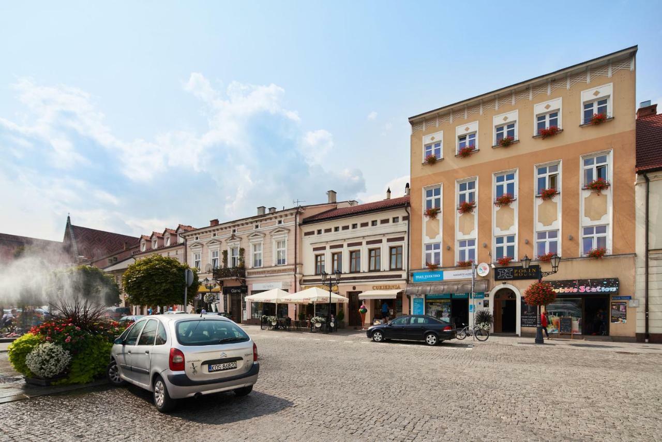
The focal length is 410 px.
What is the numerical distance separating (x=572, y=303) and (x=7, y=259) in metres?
49.8

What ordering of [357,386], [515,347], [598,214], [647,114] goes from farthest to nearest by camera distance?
[647,114]
[598,214]
[515,347]
[357,386]

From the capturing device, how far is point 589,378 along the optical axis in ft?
33.1

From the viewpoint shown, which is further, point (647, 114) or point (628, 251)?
point (647, 114)

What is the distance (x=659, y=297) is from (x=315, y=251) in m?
21.5

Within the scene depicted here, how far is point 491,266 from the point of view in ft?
78.8

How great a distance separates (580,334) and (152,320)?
21240 millimetres

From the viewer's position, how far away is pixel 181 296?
75.9ft

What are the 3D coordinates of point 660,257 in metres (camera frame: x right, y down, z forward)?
(15.32, 1.69, 19.23)

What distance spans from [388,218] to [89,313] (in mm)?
21517

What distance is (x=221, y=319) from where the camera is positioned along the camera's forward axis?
8164 millimetres

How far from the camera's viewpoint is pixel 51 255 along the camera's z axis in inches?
2557

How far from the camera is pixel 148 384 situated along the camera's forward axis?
7.38 metres

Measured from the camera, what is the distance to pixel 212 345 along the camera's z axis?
722 centimetres

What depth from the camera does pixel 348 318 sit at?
1189 inches

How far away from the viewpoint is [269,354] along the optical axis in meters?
14.5

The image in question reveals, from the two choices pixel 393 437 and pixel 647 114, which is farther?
pixel 647 114

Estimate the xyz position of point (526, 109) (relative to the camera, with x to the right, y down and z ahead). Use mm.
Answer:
(11364, -6457, 24094)

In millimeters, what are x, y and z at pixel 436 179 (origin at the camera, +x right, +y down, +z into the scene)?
(6930, -2728, 27125)

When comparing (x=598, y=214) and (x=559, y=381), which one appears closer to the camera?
(x=559, y=381)

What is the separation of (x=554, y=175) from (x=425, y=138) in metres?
8.47

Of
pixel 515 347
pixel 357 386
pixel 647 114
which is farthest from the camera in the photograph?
pixel 647 114

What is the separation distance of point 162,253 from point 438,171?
34.8 meters
